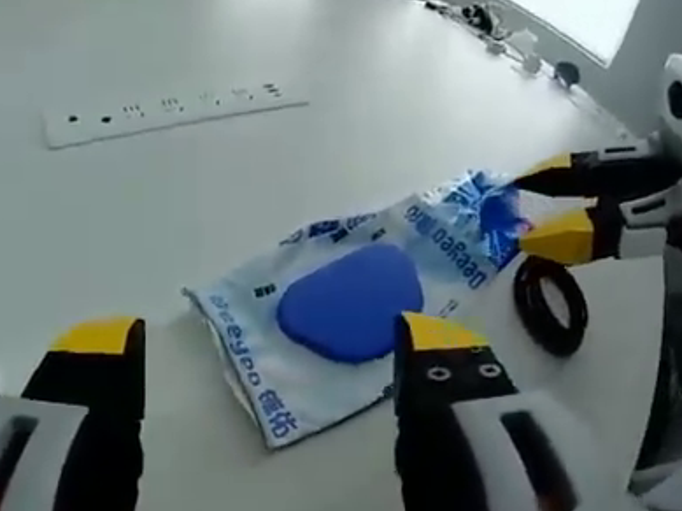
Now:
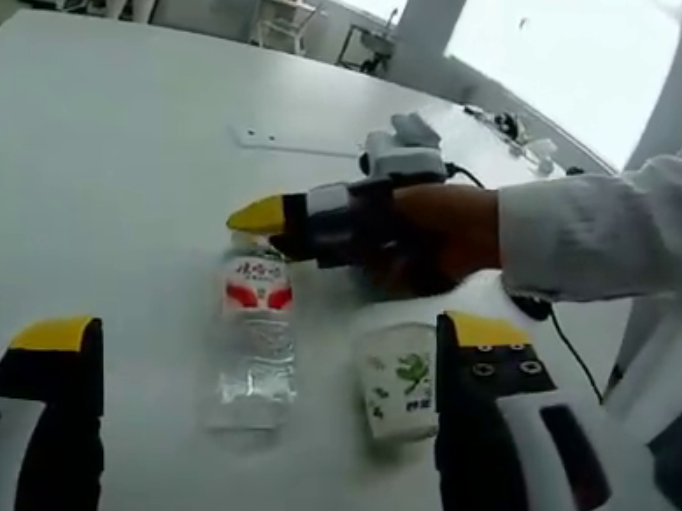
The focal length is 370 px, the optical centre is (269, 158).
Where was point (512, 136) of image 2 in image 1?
[486, 30]
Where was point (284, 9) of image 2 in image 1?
out of view
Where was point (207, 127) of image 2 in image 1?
[8, 129]
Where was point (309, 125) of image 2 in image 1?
[184, 73]
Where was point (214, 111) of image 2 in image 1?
[31, 95]
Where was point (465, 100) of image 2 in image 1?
out of view
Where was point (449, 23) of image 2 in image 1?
out of view
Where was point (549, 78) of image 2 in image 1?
out of view
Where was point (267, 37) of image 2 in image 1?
out of view
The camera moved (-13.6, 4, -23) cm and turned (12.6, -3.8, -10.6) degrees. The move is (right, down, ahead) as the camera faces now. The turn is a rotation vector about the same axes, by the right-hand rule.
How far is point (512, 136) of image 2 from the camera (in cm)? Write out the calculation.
In image 1: (486, 30)
Lens distortion: too large to triangulate
Depth ~ 159.0 cm
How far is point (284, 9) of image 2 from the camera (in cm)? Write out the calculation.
In image 1: out of view, so can't triangulate
Depth ~ 354.6 cm
